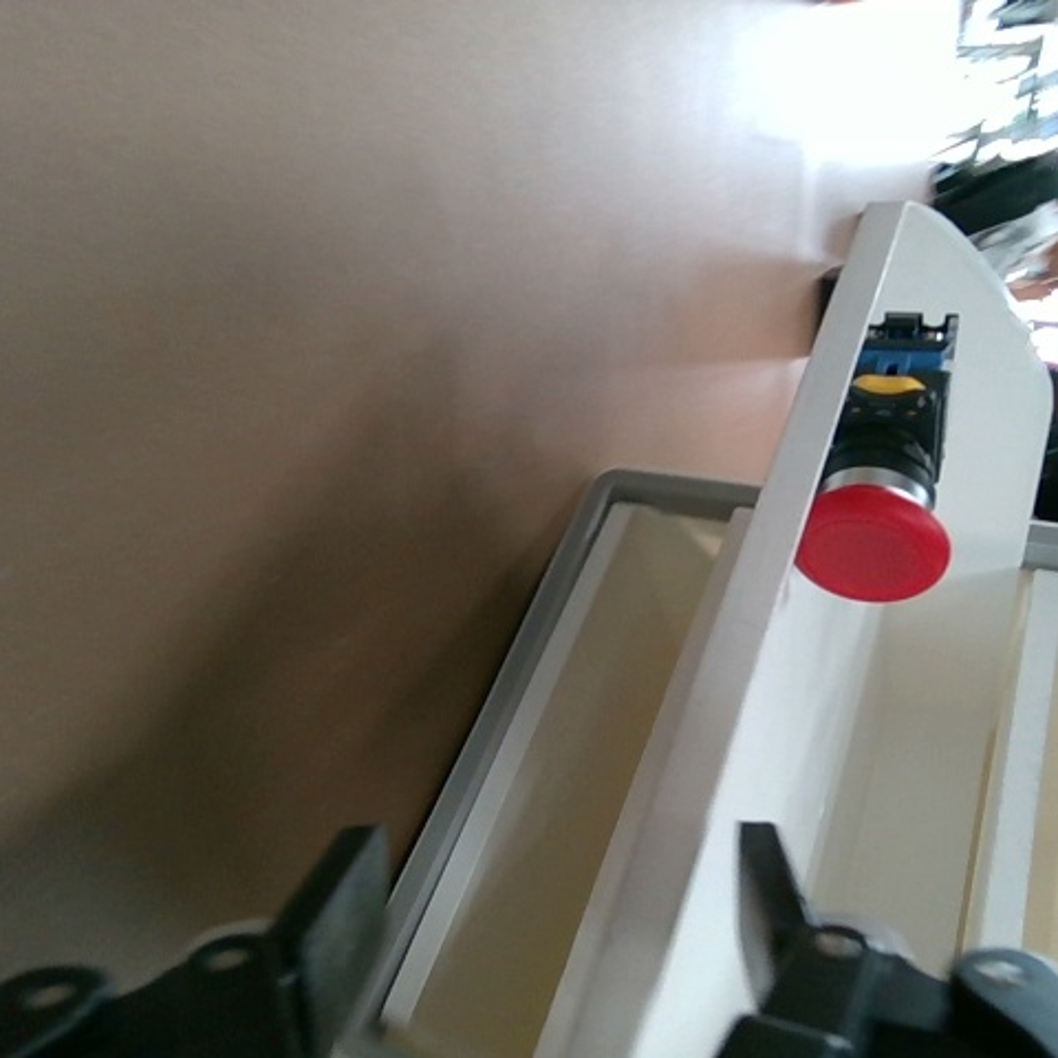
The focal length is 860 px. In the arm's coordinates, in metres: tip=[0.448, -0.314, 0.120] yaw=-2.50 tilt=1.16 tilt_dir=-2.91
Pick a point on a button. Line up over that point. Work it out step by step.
Button: at (876, 532)
Where the gripper would land: (122, 697)
Gap right in the picture ≈ 0.096 m
Gap up in the picture ≈ 0.035 m
Picture right, in the arm's axes = (cos(yaw), sin(yaw)) = (cos(-2.50), sin(-2.50)) = (-0.801, -0.598)
Picture up, in the arm's axes = (-sin(yaw), cos(yaw)) = (0.598, -0.801)
Move = gap right · picture right + gap up · picture up = 0.096 · (-0.801, -0.598) + 0.035 · (0.598, -0.801) = (-0.056, -0.085) m
Goal = tip + move = (0.448, -0.314) + (-0.056, -0.085) = (0.392, -0.399) m
Distance to move = √((-0.056)² + (-0.085)²) = 0.102 m
Lined up already (within 0.02 m)? 0.102 ≥ 0.02, so no
